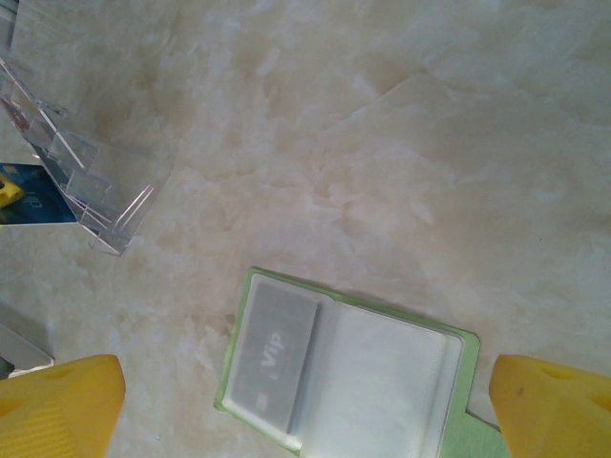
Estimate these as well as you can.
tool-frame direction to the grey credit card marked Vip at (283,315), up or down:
down
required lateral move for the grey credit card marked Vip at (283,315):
left
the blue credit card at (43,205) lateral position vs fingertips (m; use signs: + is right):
-0.213
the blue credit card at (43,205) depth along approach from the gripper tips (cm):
21.4
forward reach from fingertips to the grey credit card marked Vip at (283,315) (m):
0.132
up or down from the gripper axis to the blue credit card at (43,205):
down
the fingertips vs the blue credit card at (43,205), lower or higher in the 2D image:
lower
